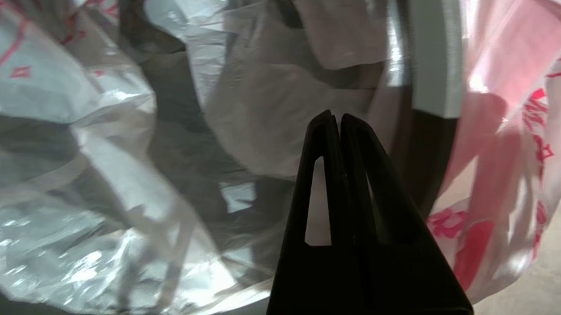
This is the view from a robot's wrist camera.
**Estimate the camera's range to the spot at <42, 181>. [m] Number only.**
0.196

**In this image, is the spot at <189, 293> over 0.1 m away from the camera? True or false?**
true

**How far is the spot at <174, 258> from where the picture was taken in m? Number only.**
0.195

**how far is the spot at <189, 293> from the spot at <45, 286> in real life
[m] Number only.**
0.068

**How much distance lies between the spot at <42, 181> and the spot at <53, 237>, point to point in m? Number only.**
0.027

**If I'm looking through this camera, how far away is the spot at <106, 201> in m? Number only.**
0.197

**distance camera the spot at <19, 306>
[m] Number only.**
0.194

